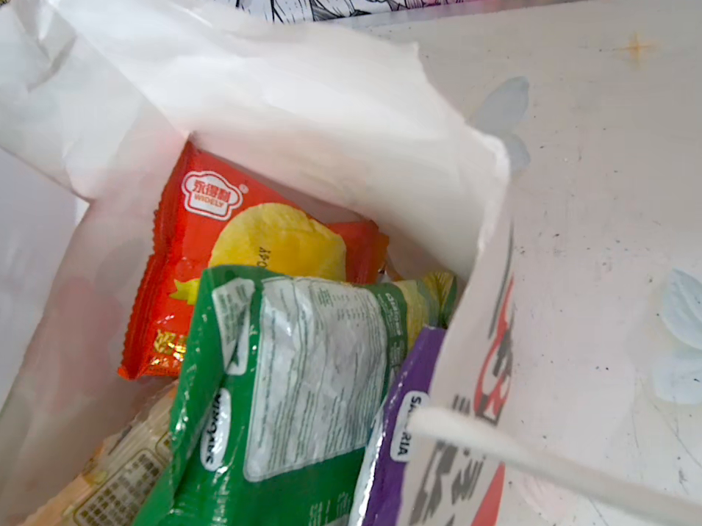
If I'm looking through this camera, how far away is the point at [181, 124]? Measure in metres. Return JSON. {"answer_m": 0.187}
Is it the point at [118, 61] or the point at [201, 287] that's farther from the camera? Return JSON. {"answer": "point at [118, 61]"}
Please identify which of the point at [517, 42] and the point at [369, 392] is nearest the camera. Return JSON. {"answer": "point at [369, 392]"}
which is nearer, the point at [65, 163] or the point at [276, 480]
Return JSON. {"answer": "point at [276, 480]"}
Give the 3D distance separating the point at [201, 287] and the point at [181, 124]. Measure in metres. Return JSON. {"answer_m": 0.071}
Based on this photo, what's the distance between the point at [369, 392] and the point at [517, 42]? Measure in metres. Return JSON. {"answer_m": 0.349}
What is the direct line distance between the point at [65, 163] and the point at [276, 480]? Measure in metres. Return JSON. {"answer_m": 0.157}
